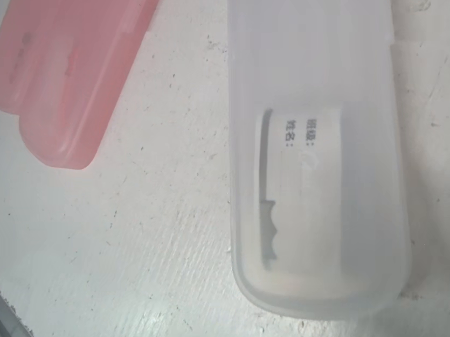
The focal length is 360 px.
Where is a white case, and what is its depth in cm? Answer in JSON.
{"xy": [321, 242], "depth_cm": 14.5}
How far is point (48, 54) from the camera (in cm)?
25.6
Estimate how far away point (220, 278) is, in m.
0.171
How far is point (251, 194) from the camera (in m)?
0.163
